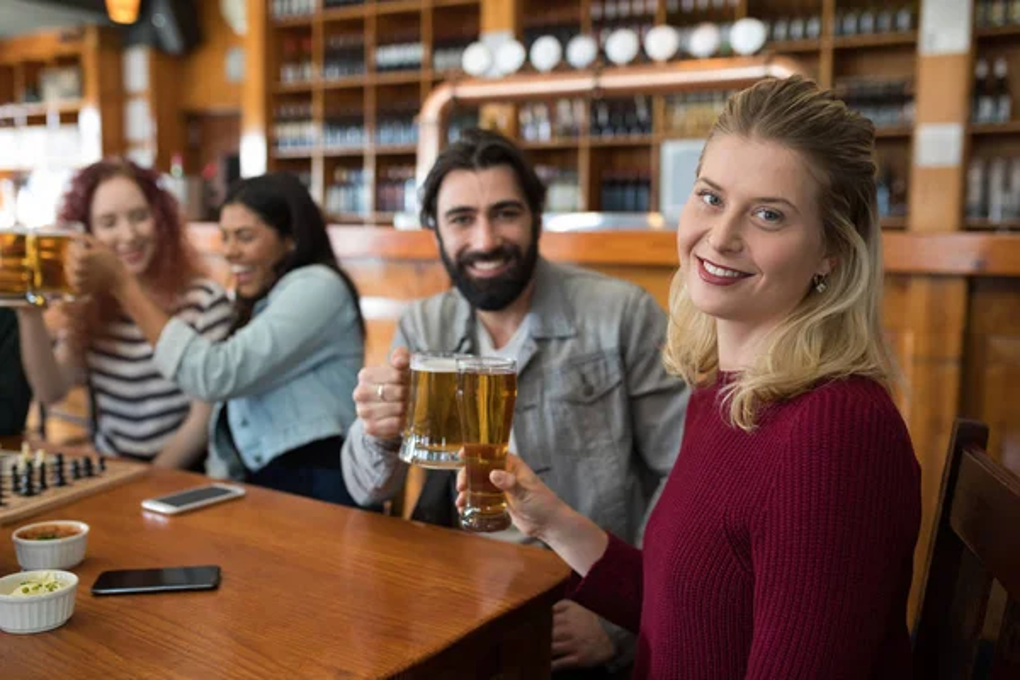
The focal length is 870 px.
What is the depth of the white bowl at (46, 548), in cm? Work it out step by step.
Edges: (12, 542), (87, 541)
True span ≈ 8.9 cm
Apparent span = √((87 − 12)² + (542 − 541)²) = 75 px
Depth = focal length × true span / apparent span = 870 × 8.9 / 75 = 103.2 cm
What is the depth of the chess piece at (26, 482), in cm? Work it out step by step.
Edges: (28, 464), (29, 496)
True span ≈ 5.0 cm
Apparent span = √((29 − 28)² + (496 − 464)²) = 32 px
Depth = focal length × true span / apparent span = 870 × 5.0 / 32 = 135.9 cm
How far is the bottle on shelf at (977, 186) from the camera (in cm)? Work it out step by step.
Edges: (977, 157), (975, 222)
True span ≈ 36.6 cm
Apparent span = √((977 − 975)² + (222 − 157)²) = 65 px
Depth = focal length × true span / apparent span = 870 × 36.6 / 65 = 489.9 cm
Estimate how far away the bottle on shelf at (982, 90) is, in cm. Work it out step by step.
Edges: (986, 58), (981, 123)
True span ≈ 37.3 cm
Apparent span = √((986 − 981)² + (123 − 58)²) = 65 px
Depth = focal length × true span / apparent span = 870 × 37.3 / 65 = 499.2 cm
